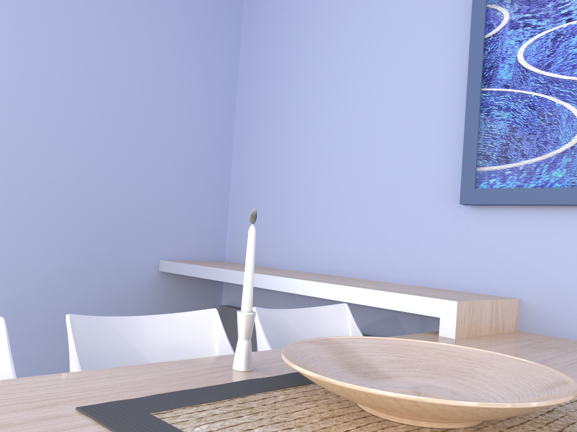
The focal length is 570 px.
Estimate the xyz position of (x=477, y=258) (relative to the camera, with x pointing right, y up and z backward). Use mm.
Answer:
(763, -171, -2301)

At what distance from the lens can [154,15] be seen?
10.2ft

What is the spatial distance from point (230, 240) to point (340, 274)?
2.95 feet

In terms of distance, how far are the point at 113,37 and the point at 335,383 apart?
2.62 meters

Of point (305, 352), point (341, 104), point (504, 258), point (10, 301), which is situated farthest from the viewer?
point (341, 104)

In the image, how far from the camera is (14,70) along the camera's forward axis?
8.55 feet

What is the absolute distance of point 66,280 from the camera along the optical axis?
279 centimetres

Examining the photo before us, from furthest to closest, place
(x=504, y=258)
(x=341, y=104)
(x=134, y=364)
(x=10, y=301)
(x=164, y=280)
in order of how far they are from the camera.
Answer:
(x=164, y=280)
(x=341, y=104)
(x=10, y=301)
(x=504, y=258)
(x=134, y=364)

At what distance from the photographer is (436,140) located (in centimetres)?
248

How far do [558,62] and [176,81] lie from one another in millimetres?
1982

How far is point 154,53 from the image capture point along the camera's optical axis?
10.2 ft

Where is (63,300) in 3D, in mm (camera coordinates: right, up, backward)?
(-1115, -421, -2778)

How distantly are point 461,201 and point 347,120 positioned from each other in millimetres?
808

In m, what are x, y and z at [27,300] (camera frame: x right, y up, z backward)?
(-1.24, -0.40, -2.66)

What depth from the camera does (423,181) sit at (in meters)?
2.51

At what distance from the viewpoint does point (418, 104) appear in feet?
8.40

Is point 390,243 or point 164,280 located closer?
point 390,243

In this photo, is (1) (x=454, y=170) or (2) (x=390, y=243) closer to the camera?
(1) (x=454, y=170)

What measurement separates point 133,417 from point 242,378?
0.32 m

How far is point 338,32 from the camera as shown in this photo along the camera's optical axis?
295 cm

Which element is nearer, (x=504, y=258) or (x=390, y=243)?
(x=504, y=258)

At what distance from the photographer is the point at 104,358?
4.57 ft

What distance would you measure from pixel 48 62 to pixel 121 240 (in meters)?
0.95
